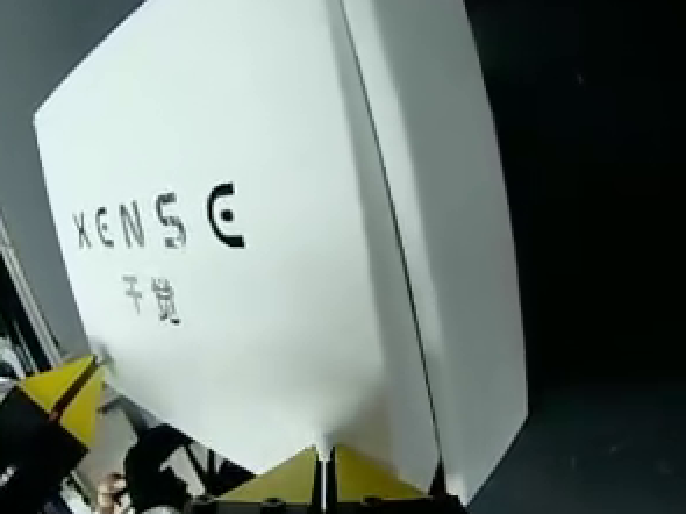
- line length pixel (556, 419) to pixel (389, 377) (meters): 0.067
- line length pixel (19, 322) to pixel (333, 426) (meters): 1.319
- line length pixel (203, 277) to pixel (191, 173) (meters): 0.026
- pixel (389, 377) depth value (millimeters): 87
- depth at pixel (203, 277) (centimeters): 11.6
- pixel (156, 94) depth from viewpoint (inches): 4.2
